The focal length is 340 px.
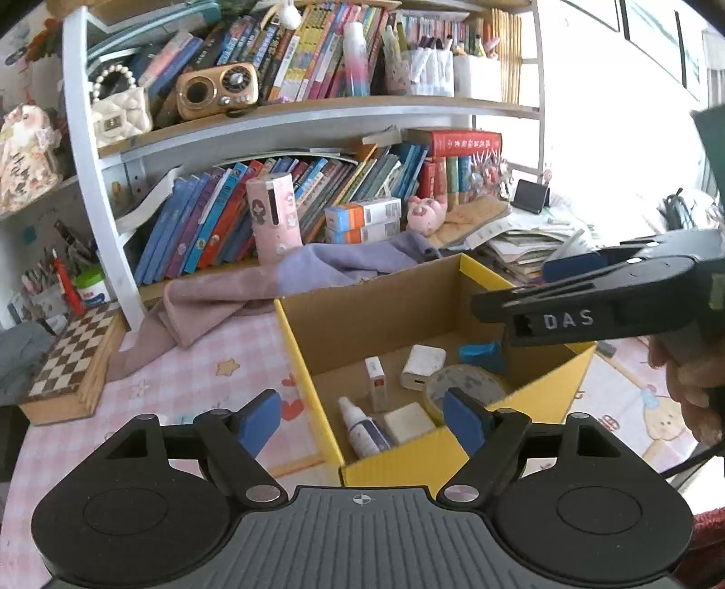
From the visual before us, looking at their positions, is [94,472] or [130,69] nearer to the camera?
[94,472]

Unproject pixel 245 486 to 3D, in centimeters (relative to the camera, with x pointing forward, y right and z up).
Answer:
(6.1, -2.5, -3.6)

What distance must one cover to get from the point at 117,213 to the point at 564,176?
1477mm

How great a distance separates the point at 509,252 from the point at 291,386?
431 mm

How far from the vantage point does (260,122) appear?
1.822 ft

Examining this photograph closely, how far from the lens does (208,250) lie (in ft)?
2.00

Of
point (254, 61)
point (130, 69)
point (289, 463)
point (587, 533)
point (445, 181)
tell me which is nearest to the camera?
point (587, 533)

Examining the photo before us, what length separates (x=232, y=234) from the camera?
0.61 m

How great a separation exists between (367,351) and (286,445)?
161 millimetres

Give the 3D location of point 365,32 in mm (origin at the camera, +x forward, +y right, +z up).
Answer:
(492, 3, 546)

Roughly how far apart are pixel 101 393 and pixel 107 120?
0.44 meters

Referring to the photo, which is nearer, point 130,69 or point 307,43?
point 130,69

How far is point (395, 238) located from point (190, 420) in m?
0.50

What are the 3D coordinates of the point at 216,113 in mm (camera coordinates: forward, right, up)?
(445, -241, 326)

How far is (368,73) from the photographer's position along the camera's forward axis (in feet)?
1.74

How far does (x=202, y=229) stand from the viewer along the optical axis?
588mm

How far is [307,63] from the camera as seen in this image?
0.50m

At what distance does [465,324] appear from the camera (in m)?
0.45

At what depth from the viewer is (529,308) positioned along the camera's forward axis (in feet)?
0.42

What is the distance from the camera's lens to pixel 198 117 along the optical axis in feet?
1.43

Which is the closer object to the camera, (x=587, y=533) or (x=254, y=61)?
(x=587, y=533)

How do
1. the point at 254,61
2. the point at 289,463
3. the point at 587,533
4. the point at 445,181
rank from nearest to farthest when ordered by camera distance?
the point at 587,533 < the point at 289,463 < the point at 254,61 < the point at 445,181

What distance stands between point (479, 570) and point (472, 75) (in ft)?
2.39
